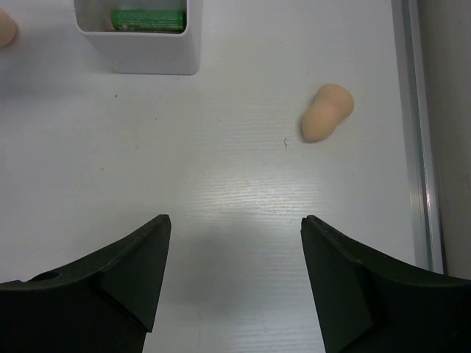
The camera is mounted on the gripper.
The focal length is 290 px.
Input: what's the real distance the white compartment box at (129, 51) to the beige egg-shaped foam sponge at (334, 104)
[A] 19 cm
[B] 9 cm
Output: A
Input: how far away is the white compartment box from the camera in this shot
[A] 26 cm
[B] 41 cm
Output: A
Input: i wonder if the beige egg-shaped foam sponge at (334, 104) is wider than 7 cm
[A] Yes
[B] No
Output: B
